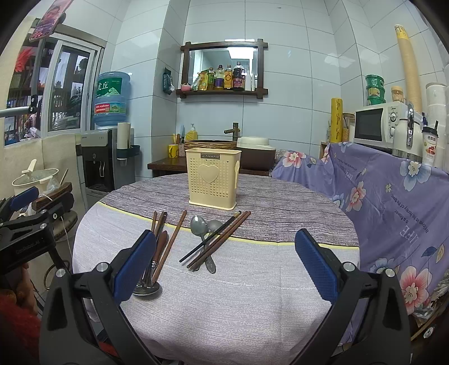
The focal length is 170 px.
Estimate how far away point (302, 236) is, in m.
0.097
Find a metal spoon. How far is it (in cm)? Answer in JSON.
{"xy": [198, 226], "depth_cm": 34.8}
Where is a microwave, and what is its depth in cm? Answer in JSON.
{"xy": [367, 121], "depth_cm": 72.2}
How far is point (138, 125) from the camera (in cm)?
109.0
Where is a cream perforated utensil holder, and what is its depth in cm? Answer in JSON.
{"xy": [212, 170], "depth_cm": 44.1}
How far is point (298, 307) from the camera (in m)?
0.165
